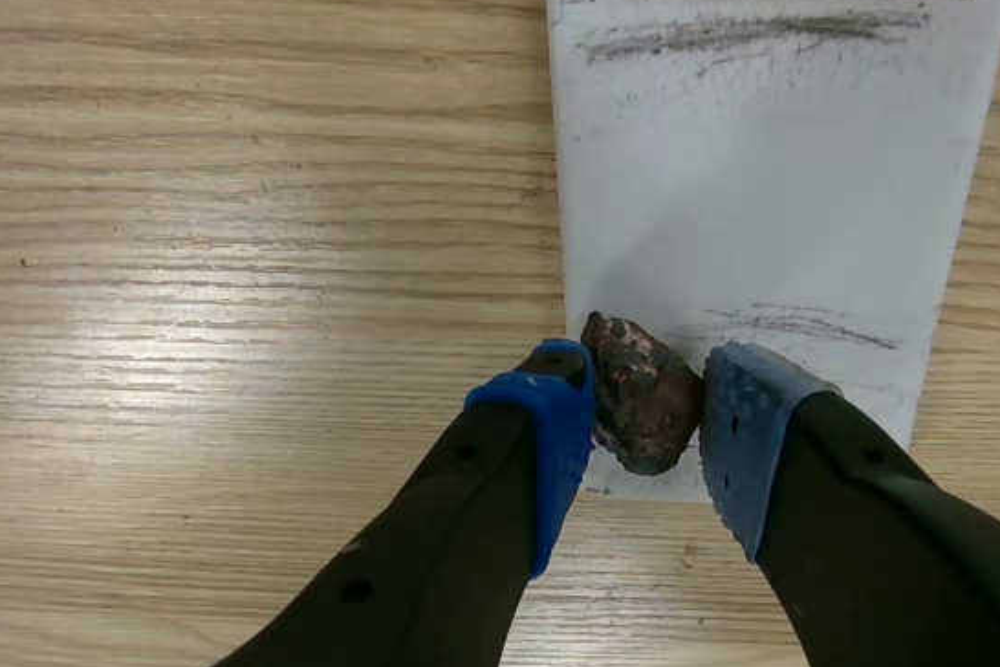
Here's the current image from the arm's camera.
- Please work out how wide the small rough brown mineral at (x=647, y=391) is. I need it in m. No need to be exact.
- 0.02 m
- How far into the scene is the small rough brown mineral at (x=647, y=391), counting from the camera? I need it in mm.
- 132 mm
